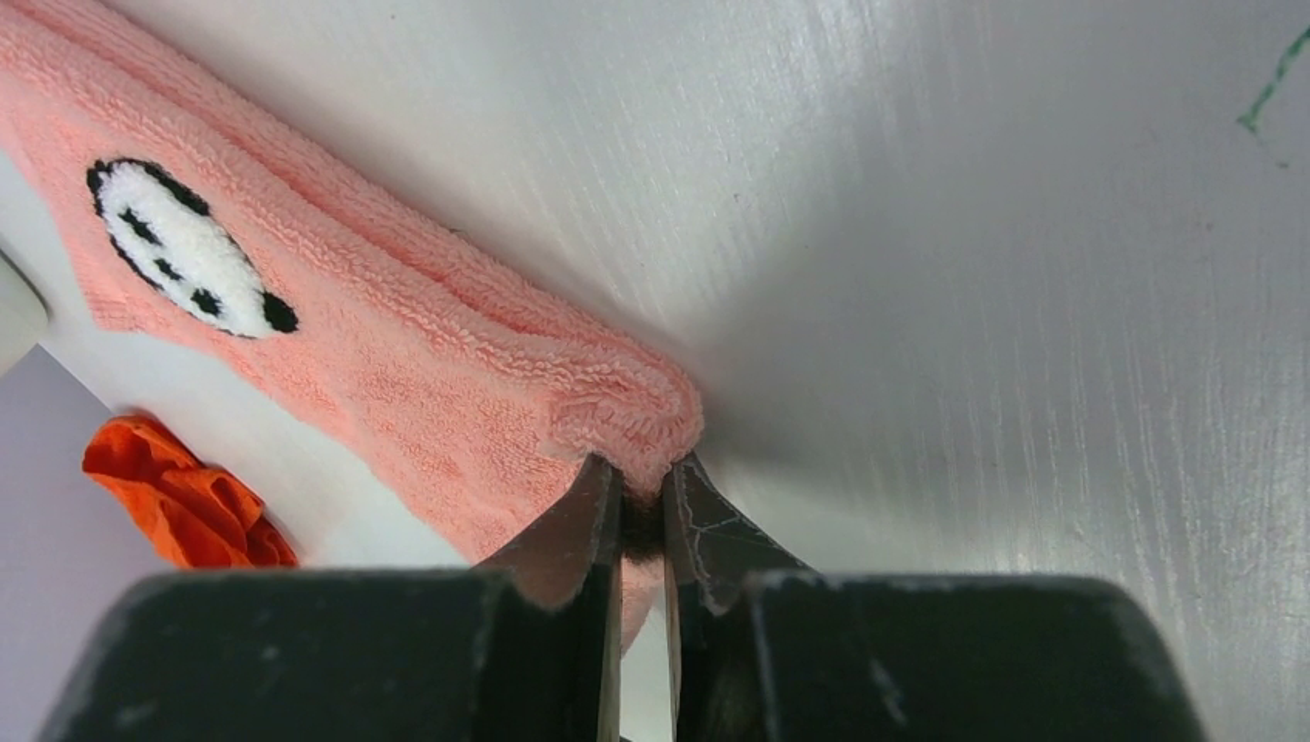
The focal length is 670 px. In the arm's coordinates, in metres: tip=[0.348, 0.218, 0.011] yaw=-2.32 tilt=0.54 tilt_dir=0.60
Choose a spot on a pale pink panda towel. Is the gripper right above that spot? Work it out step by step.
Pale pink panda towel: at (252, 255)
Spot straight below the gripper: (659, 428)
Offset right in the image ≈ -0.100 m
Offset up in the image ≈ 0.026 m
Image right, in the arm's axes = (cos(yaw), sin(yaw)) = (cos(-2.32), sin(-2.32)) = (-0.681, -0.732)
Image up, in the arm's axes = (-sin(yaw), cos(yaw)) = (0.732, -0.681)
Move = offset right × image right + offset up × image up = -0.100 × (-0.681, -0.732) + 0.026 × (0.732, -0.681) = (0.087, 0.055) m
New position = tip + move = (0.348, 0.218) + (0.087, 0.055) = (0.435, 0.273) m
Distance to move = √(0.087² + 0.055²) = 0.103 m
Lined up (within 0.02 m)? 0.103 ≥ 0.02, so no
